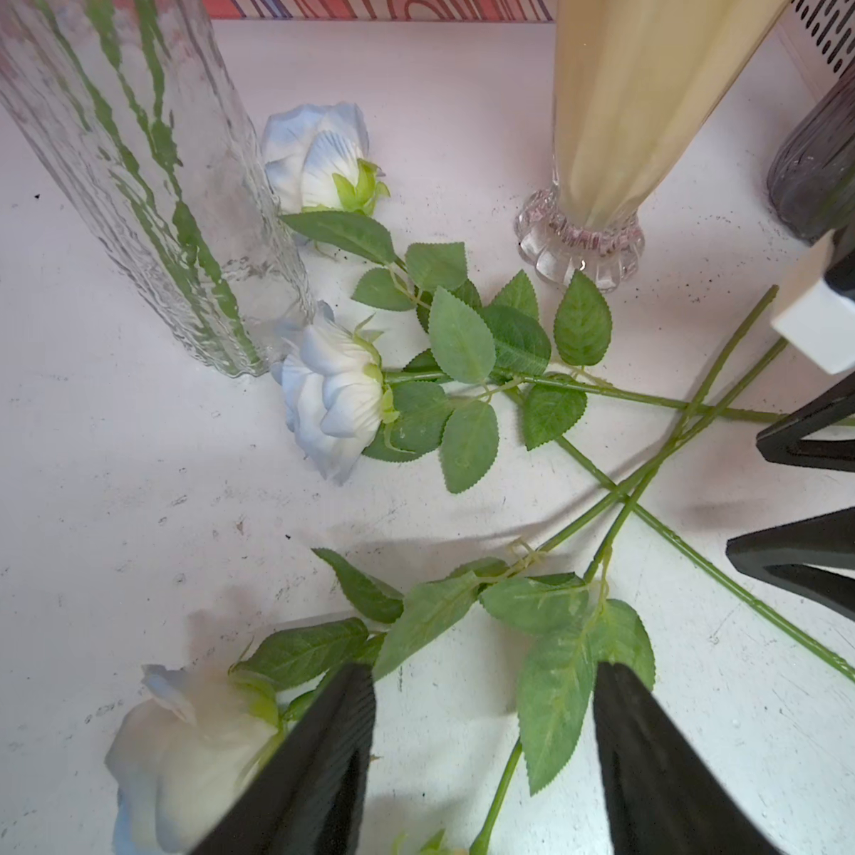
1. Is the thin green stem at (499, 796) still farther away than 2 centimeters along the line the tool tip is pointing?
yes
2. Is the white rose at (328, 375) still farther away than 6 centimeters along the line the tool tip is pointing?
yes
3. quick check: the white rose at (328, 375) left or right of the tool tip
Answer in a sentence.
In this image, the white rose at (328, 375) sits on the gripper's left.
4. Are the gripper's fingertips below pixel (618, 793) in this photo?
No.
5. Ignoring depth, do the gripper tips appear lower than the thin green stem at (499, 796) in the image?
No.
